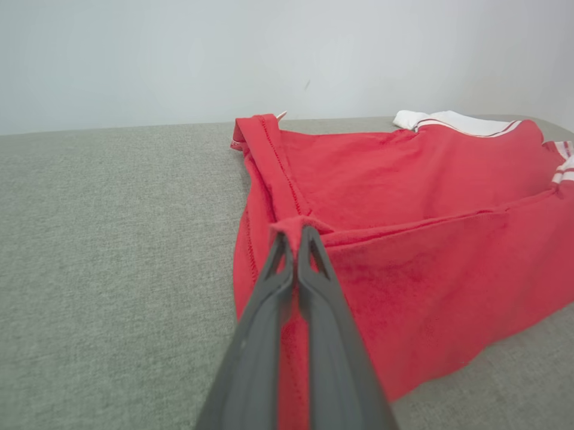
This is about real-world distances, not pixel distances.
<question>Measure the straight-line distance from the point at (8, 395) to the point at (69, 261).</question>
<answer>69 millimetres</answer>
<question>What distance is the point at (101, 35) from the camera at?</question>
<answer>394 millimetres</answer>
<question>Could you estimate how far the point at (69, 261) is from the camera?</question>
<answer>160 millimetres</answer>
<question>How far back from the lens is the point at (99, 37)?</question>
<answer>394 millimetres</answer>
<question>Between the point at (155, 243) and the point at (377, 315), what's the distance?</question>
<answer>135 millimetres</answer>
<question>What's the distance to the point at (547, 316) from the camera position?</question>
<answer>174 millimetres</answer>
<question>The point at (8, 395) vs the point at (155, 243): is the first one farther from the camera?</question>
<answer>Nope</answer>
